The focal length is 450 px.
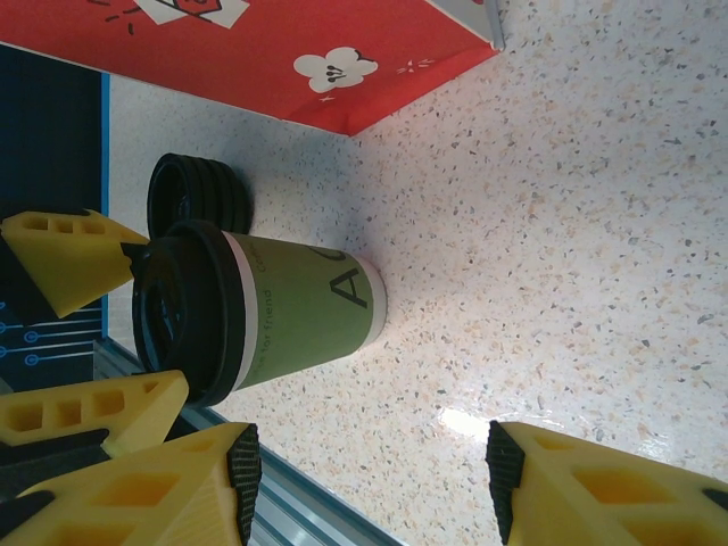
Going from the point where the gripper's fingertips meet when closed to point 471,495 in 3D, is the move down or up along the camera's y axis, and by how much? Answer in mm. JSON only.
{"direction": "down", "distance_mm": 78}

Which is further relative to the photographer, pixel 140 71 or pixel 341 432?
pixel 341 432

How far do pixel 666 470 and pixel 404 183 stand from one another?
207 millimetres

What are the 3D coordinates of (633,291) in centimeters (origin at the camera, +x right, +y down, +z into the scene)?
(10.5, 0.6, 17.3)

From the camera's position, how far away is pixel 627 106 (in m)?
0.173

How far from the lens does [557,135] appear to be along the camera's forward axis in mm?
193

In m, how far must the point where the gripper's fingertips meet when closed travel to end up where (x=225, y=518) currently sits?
0.032

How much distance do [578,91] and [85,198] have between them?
2.497ft

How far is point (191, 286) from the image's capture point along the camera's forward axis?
0.595 feet

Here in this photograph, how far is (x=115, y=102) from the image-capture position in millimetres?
636

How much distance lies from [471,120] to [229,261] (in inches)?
5.39

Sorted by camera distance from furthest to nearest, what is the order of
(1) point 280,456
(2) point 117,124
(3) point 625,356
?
(2) point 117,124 > (1) point 280,456 > (3) point 625,356

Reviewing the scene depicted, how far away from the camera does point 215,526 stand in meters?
0.070

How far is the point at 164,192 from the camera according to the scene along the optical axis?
1.261ft

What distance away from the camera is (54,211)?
21.1 centimetres

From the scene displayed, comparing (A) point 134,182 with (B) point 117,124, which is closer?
(A) point 134,182

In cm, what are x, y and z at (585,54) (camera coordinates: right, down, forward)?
(9.2, -9.3, 18.4)

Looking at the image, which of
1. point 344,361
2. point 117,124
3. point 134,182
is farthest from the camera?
point 117,124

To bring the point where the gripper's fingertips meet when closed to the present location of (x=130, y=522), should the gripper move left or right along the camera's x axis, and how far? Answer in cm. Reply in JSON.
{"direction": "left", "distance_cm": 3.2}

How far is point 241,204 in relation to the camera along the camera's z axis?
14.25 inches

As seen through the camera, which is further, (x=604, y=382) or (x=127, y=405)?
(x=604, y=382)

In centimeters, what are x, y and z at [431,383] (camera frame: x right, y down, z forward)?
(3.6, 5.8, 24.4)

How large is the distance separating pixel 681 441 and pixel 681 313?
0.048m

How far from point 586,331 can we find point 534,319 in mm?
23

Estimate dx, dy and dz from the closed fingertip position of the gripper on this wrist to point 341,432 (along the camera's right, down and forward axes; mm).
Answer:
(-17, 70, 206)

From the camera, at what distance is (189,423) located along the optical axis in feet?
1.551

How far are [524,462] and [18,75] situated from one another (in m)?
0.842
